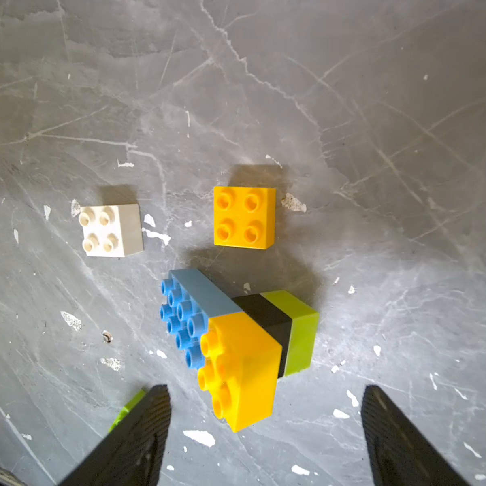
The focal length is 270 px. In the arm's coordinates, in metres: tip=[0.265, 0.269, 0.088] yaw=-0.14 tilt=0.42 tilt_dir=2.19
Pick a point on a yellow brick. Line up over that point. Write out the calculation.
Yellow brick: pixel (239, 373)
Going straight down, the gripper lands at: (278, 362)
Error right in the image ≈ -0.012 m
Error up in the image ≈ -0.001 m
Image right, in the arm's axes = (cos(yaw), sin(yaw)) = (cos(-0.14), sin(-0.14)) = (0.990, -0.140)
Image up, in the arm's axes = (-sin(yaw), cos(yaw)) = (0.140, 0.990)
Move = error right · image right + error up · image up = -0.012 · (0.990, -0.140) + (-0.001) · (0.140, 0.990) = (-0.012, 0.001) m
Goal = tip + move = (0.265, 0.269) + (-0.012, 0.001) = (0.253, 0.270) m
Length of the move = √((-0.012)² + 0.001²) = 0.012 m
Lined up already (within 0.02 m)? 0.012 < 0.02, so yes
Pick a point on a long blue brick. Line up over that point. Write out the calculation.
Long blue brick: pixel (196, 302)
Going straight down, the gripper lands at: (278, 362)
Error right in the image ≈ -0.046 m
Error up in the image ≈ 0.015 m
Image right, in the arm's axes = (cos(yaw), sin(yaw)) = (cos(-0.14), sin(-0.14)) = (0.990, -0.140)
Image up, in the arm's axes = (-sin(yaw), cos(yaw)) = (0.140, 0.990)
Move = error right · image right + error up · image up = -0.046 · (0.990, -0.140) + 0.015 · (0.140, 0.990) = (-0.043, 0.021) m
Goal = tip + move = (0.265, 0.269) + (-0.043, 0.021) = (0.222, 0.290) m
Length of the move = √((-0.043)² + 0.021²) = 0.048 m
Lined up already (within 0.02 m)? 0.048 ≥ 0.02, so no
